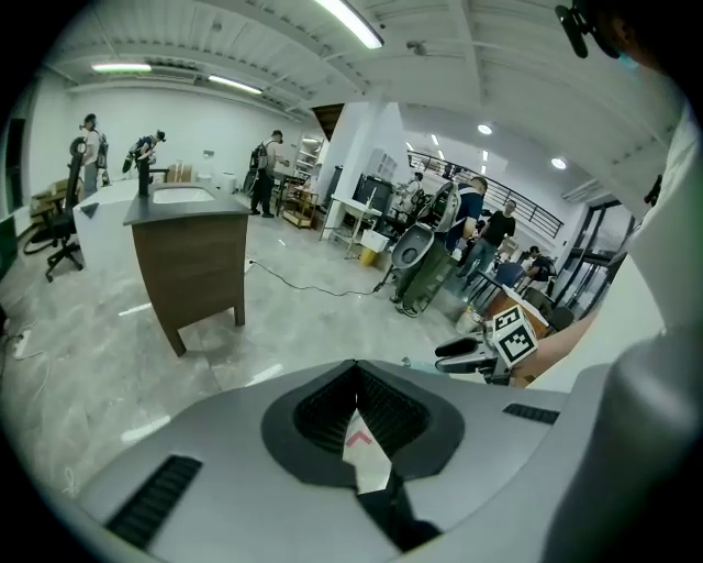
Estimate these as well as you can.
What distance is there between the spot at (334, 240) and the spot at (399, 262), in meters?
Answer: 1.78
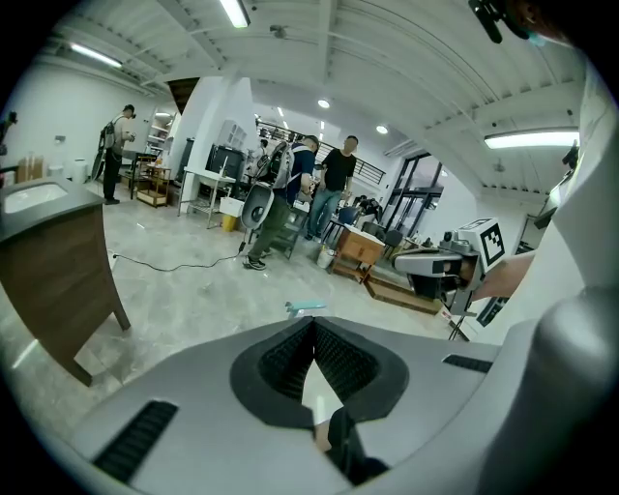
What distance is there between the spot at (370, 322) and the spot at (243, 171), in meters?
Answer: 3.40
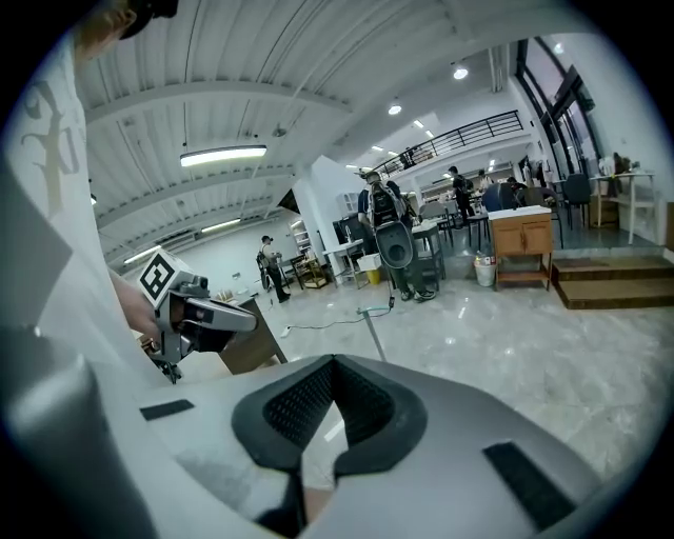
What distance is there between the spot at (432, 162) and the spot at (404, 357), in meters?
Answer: 7.34
